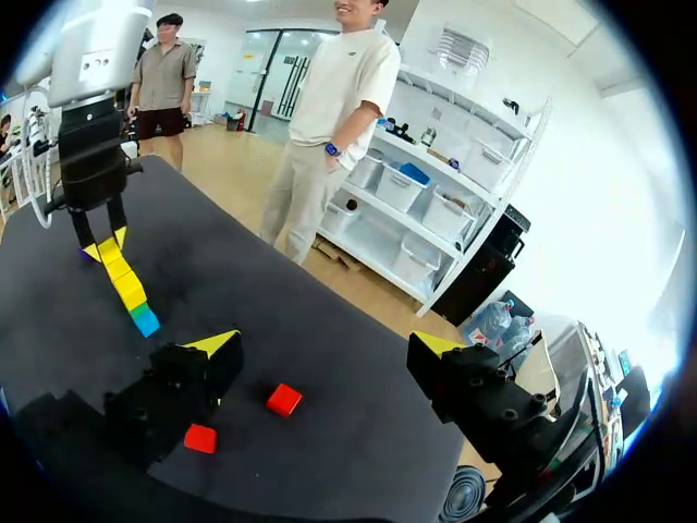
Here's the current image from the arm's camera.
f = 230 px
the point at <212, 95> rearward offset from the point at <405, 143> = 181 centimeters.
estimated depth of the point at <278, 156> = 304 centimeters.
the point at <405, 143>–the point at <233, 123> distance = 343 centimeters.
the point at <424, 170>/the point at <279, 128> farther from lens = The point at <279, 128>.
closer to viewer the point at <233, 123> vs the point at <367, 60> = The point at <367, 60>.
